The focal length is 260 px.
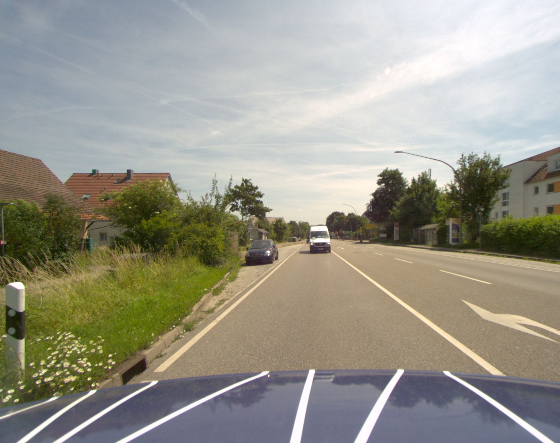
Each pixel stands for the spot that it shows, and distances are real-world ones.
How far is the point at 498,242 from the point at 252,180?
79.2 feet

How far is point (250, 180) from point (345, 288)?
24295 mm

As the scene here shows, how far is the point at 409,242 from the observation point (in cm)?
3719

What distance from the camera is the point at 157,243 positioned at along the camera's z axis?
14.8 meters

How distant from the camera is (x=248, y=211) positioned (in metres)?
31.4

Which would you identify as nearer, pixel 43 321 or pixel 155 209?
pixel 43 321

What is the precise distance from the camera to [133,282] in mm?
6979

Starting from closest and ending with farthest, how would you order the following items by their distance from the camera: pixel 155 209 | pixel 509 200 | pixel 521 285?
pixel 521 285
pixel 155 209
pixel 509 200

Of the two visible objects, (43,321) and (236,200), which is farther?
(236,200)

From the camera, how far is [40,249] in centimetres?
1584

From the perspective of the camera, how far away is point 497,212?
38.5m

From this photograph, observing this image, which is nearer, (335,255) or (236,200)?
(335,255)

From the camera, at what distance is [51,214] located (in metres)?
18.2

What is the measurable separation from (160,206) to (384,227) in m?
42.3

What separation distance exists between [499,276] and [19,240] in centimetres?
2209

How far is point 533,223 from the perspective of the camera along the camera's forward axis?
14.7 meters

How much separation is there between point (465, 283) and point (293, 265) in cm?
913

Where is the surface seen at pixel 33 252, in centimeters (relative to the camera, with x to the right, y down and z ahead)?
(-1272, 172, 1546)

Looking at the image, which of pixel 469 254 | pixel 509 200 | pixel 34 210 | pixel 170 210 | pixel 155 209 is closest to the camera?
pixel 170 210

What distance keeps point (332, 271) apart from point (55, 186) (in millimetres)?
31034

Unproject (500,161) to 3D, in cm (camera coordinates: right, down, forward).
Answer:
(2103, -570, 2282)

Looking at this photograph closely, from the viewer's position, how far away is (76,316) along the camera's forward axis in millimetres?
4685

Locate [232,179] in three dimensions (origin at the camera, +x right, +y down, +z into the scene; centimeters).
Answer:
(-251, -225, 1511)
